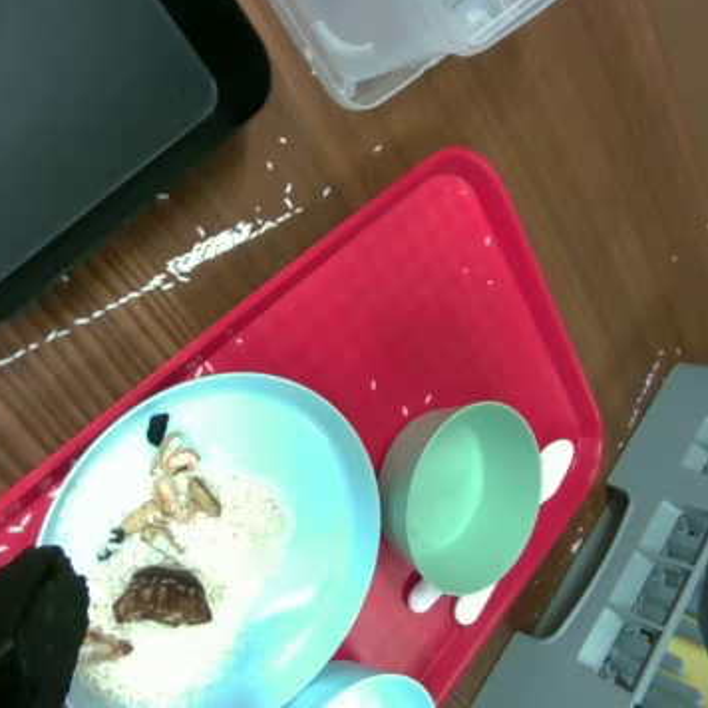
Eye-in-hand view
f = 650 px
<question>If this photo were mirrored horizontally, on which side of the white spoon at (x=557, y=452) would the gripper appear, right or left?</question>
<answer>right</answer>
<question>If you push the white spoon at (x=557, y=452) sideways from its left side, as seen from the camera, does it move away from the gripper or toward the gripper?</question>
<answer>away from the gripper</answer>
